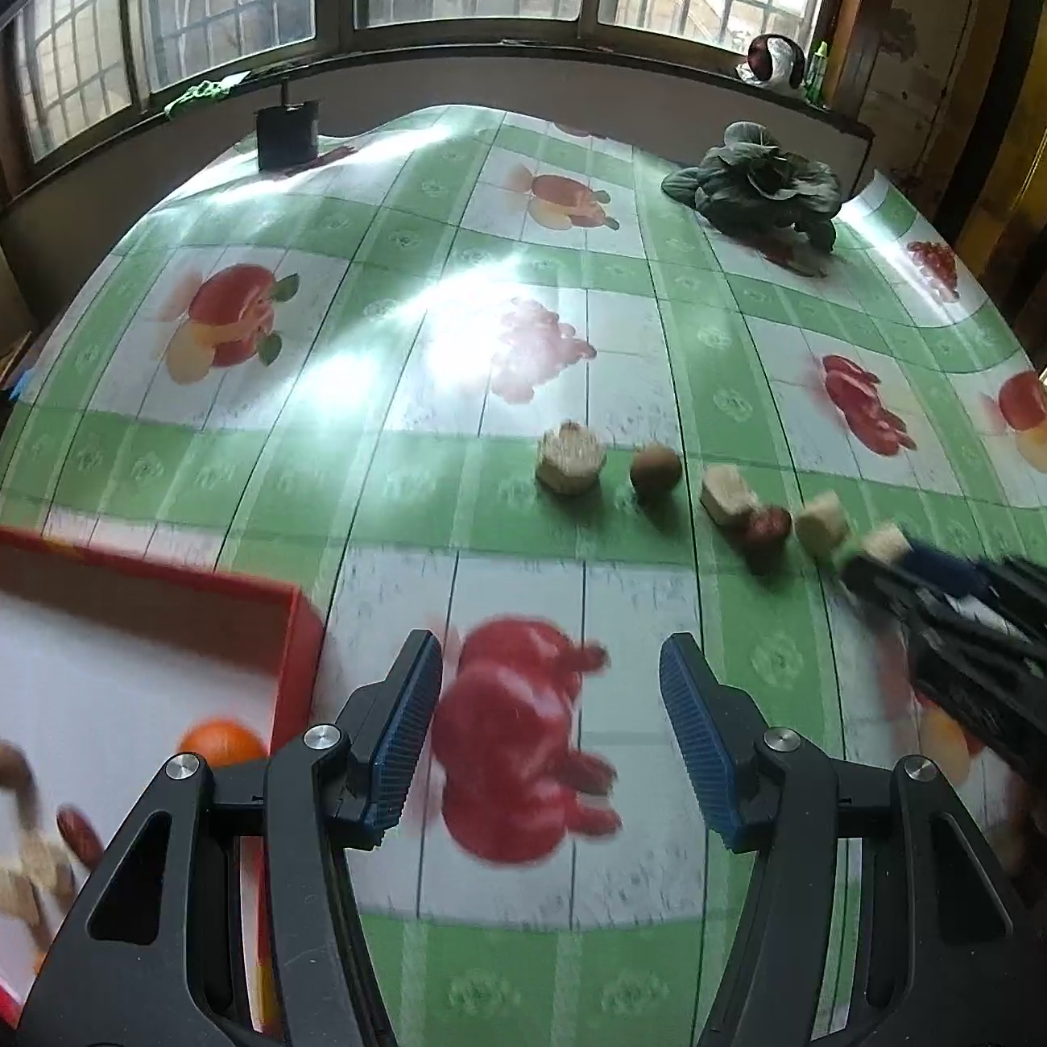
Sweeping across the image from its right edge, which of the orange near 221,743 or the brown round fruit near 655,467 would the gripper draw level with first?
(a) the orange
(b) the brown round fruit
b

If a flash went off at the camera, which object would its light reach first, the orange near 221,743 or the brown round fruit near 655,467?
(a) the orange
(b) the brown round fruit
a

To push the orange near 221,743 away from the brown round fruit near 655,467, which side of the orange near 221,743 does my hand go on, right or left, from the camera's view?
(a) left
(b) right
b

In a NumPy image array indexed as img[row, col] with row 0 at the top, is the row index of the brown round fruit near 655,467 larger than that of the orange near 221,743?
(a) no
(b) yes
a

